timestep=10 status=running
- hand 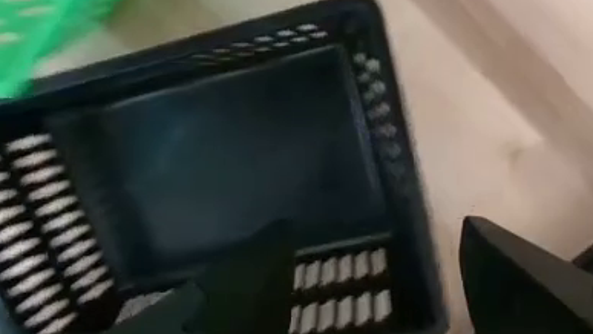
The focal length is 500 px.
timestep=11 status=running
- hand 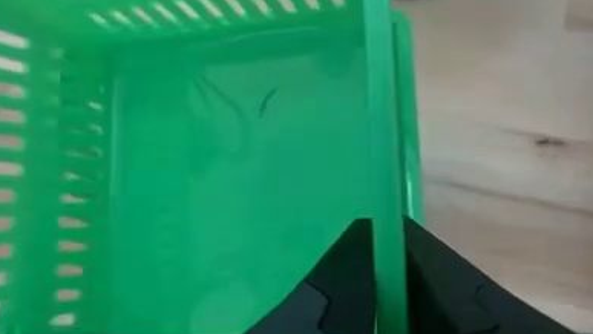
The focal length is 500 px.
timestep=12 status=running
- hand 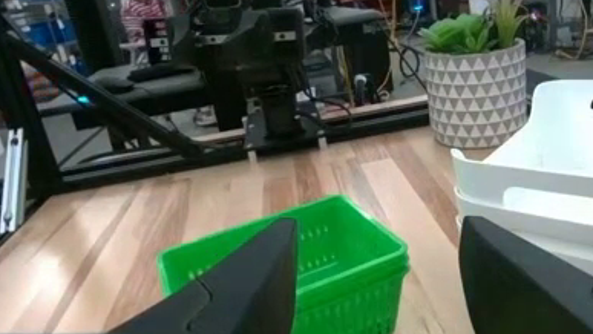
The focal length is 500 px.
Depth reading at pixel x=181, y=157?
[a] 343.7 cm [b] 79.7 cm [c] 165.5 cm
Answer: b
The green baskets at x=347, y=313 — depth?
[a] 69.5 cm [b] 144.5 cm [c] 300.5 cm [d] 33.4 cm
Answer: d
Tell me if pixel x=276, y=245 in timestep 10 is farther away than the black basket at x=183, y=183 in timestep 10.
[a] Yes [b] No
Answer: b
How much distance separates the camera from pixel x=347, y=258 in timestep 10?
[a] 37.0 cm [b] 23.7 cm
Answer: b
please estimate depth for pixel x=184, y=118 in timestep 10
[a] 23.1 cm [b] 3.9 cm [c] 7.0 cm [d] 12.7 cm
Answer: a
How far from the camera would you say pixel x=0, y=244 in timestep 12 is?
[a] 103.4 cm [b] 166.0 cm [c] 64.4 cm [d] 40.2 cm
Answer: c
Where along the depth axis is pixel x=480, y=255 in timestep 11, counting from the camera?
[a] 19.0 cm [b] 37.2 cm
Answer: a
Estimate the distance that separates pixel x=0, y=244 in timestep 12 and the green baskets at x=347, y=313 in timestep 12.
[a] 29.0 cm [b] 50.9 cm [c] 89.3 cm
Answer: b
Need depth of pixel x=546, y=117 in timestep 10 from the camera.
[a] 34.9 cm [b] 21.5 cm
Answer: b
